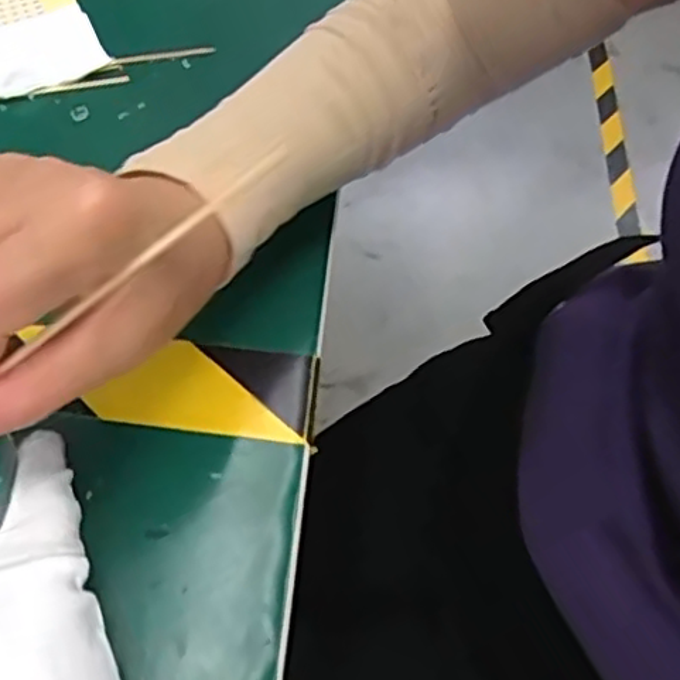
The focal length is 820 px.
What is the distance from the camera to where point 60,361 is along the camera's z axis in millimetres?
216

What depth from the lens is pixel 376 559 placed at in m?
0.519

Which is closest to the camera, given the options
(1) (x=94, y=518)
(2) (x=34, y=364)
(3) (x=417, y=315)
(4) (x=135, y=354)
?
(2) (x=34, y=364)

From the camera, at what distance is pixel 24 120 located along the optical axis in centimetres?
40.0

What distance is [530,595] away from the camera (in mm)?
513

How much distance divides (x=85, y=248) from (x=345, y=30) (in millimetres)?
192

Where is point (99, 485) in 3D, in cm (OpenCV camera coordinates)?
(-8.5, 5.1, 28.7)

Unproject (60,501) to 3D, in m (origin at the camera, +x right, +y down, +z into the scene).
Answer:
(-0.081, 0.046, 0.236)

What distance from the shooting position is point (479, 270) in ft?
5.295

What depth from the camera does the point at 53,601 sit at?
21.5 centimetres

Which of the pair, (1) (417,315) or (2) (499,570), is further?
(1) (417,315)

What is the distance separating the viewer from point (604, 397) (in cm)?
39.4

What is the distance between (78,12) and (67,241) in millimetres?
299

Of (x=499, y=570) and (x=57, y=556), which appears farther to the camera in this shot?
(x=499, y=570)

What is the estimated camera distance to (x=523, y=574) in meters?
0.517

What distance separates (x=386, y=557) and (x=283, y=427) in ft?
0.794

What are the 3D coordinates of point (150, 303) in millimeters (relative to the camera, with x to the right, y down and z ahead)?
(-54, -11, 229)

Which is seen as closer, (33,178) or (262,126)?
(33,178)

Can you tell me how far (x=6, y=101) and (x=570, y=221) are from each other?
1374 mm

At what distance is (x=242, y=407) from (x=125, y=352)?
3.24 inches

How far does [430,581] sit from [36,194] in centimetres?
38.6

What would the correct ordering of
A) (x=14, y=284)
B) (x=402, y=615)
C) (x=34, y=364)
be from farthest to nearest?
(x=402, y=615)
(x=34, y=364)
(x=14, y=284)

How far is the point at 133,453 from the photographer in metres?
0.294
